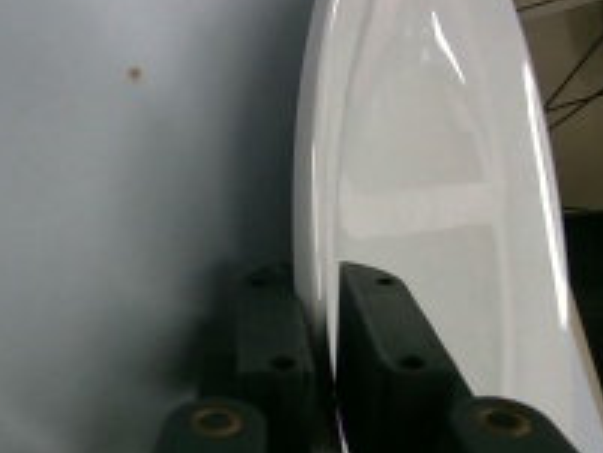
Query: Which one is more distant from the lens: the spot at [445, 34] or the spot at [343, 388]?
Result: spot at [445, 34]
Query: What depth does the camera see the spot at [25, 298] at, in cm?
Result: 8
Query: How far are the spot at [160, 142] and the spot at [103, 418] from each other, in cm?
Result: 4
Query: Depth comparison between the spot at [160, 142] and the spot at [52, 352]: which is farther?
Result: spot at [160, 142]
Query: Work out how far the spot at [202, 364] is from the camera's viewpoint. Report lengths in cm.
Result: 9
Query: Tell me the distance from the camera to the spot at [103, 418]. Report lengths in cm.
Result: 8
Query: Tell me how far it is between the spot at [25, 298] and the spot at [445, 34]. Report lengths in cm.
Result: 17
Query: Determine the distance from the spot at [202, 364] to the spot at [343, 388]. Report lengths in cm.
Result: 2
